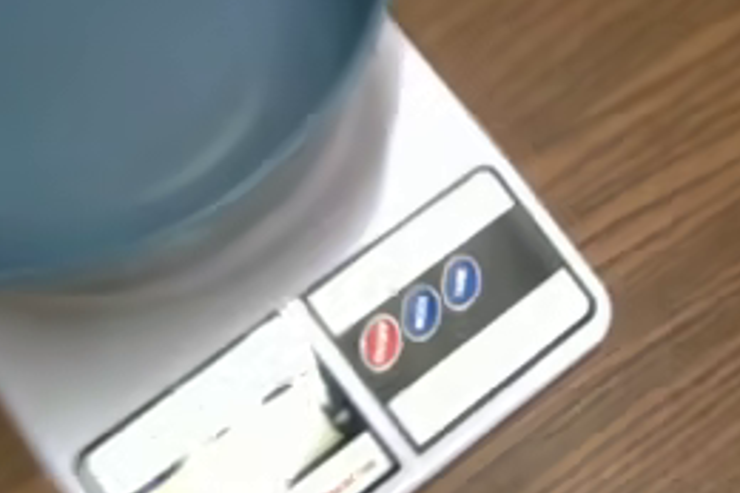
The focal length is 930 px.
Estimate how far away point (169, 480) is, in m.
0.243
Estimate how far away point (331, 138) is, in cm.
26.6
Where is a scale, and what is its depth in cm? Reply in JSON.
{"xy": [246, 388], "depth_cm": 25.0}
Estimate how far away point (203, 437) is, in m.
0.247
